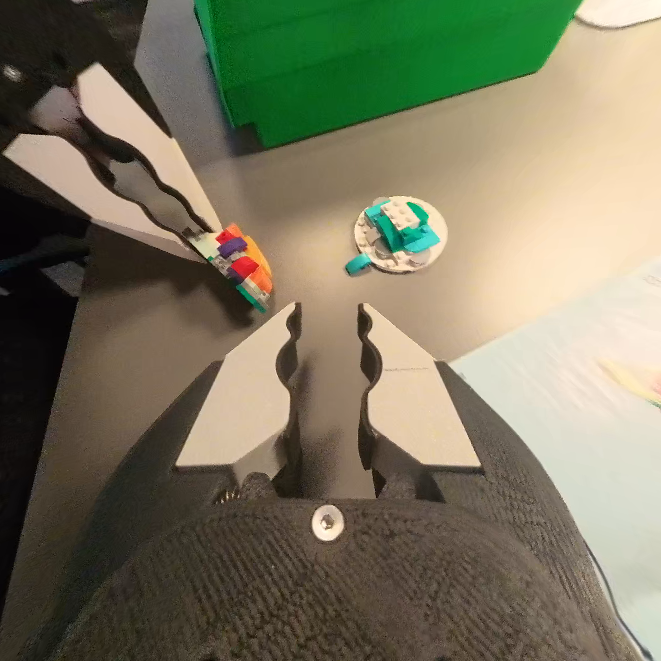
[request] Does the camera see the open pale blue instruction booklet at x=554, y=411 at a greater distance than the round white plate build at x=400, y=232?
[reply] No.
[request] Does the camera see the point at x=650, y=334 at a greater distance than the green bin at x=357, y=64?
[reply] No.
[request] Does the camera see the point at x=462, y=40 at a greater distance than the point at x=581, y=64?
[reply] No.
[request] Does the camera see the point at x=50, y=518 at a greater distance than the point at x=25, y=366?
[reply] No.
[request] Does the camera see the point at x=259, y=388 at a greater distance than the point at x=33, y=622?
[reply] No.
